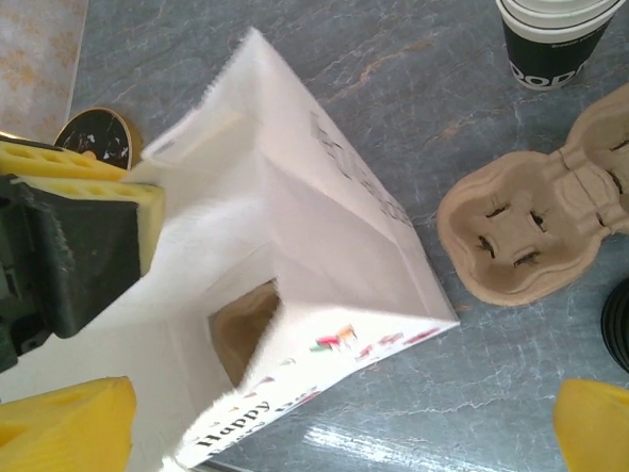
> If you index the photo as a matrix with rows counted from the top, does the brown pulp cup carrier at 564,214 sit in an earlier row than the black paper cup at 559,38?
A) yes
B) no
B)
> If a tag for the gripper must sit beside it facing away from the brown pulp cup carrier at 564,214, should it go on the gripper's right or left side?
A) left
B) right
A)
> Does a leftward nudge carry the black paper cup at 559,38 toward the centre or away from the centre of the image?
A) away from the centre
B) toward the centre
B)
